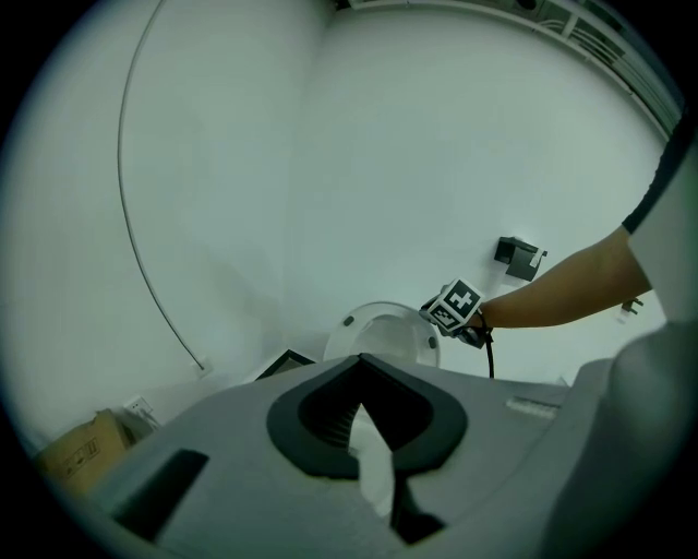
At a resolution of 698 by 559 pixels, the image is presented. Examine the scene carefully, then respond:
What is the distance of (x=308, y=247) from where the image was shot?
2.672 ft

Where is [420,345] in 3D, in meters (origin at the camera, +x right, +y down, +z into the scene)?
(0.207, 0.201, 0.449)

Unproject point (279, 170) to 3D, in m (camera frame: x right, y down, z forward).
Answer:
(-0.340, -0.515, 0.671)

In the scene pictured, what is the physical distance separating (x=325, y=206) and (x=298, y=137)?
414 millimetres

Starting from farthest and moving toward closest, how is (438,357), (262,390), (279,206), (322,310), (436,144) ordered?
(322,310) > (279,206) > (436,144) > (438,357) > (262,390)

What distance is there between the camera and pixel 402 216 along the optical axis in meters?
0.62

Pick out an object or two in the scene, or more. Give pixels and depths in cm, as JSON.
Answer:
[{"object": "seat", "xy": [382, 332], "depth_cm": 48.0}]

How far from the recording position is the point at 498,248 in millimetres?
512

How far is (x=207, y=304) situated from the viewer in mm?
521

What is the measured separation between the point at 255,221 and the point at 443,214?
2.568 feet

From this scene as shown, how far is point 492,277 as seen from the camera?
556mm

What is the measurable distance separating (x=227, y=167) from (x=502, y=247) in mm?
1063

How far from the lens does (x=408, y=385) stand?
6.7 centimetres

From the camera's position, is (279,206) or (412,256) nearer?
(412,256)

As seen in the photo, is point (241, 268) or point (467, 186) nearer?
point (467, 186)

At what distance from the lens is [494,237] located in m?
0.52

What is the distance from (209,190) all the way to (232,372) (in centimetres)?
84.4

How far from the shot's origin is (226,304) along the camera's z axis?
0.61 meters
